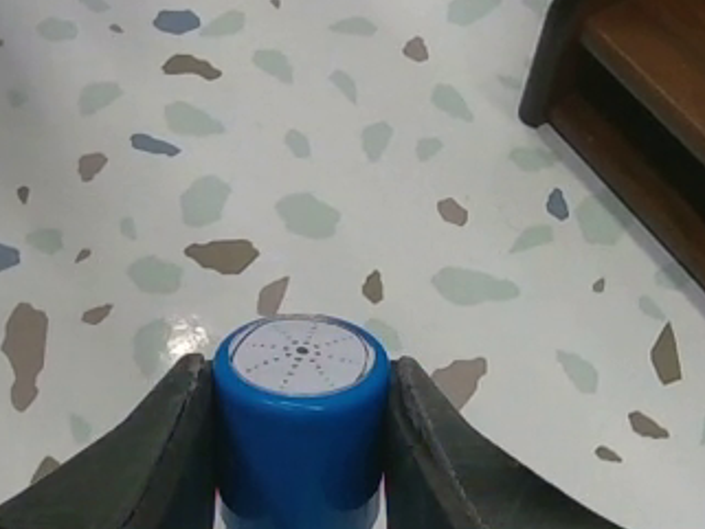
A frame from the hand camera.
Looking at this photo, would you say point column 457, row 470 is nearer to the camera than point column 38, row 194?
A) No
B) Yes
B
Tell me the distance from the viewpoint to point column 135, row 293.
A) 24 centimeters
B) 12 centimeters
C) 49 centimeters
A
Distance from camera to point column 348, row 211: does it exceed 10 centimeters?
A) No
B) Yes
B
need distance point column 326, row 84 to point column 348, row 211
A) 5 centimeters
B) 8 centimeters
A
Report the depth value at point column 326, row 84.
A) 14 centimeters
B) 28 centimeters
B
